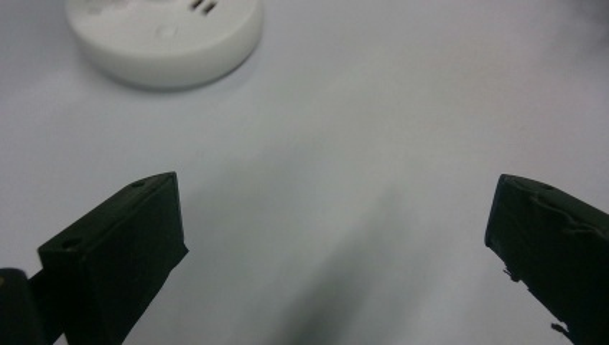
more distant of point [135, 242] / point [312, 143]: Point [312, 143]
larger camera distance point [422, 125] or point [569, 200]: Point [422, 125]
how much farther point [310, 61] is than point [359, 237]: 59mm
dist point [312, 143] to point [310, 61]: 68mm
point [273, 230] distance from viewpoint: 153mm
